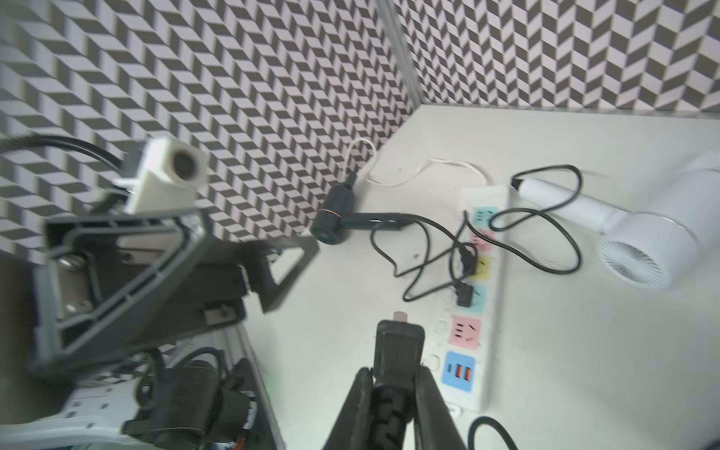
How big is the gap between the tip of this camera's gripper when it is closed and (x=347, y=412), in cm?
2.8

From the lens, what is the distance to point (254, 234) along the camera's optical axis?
2.070 feet

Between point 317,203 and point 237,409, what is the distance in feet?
1.567

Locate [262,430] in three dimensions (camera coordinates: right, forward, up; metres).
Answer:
(-0.155, 0.353, -0.260)

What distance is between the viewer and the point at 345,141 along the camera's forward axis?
0.708 m

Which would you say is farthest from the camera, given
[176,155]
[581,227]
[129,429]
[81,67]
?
[81,67]

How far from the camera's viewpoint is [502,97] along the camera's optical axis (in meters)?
0.546

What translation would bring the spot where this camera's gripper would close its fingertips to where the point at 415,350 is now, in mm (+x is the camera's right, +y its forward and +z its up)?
(10, -4, 12)

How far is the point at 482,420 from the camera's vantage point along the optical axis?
26.5cm

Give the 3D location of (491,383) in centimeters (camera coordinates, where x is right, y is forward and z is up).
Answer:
(13.4, 28.1, -15.7)

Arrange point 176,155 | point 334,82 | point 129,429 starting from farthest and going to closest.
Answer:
point 334,82 > point 129,429 > point 176,155

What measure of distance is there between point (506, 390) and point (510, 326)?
6.6cm

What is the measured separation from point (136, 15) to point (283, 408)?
2.010 ft

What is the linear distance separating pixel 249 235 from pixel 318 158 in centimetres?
25.5

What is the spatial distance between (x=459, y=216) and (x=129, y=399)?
493 mm

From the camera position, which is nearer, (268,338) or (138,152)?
(138,152)

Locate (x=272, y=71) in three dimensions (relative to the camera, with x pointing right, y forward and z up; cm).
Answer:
(-21.4, 54.0, 32.3)

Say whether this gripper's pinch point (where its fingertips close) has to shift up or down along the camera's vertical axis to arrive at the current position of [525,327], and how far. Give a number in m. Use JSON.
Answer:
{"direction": "down", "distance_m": 0.054}

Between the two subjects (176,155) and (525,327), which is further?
(525,327)

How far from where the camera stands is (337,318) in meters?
0.419

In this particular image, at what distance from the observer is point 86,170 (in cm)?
42.4

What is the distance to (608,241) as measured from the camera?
25.7 cm

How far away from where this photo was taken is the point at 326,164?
2.276 feet

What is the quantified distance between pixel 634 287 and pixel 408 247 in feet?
0.915

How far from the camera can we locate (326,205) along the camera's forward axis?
529 mm

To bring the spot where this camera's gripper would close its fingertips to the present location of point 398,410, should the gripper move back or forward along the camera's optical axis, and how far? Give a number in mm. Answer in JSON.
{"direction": "back", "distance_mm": 21}

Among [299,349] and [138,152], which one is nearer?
[138,152]
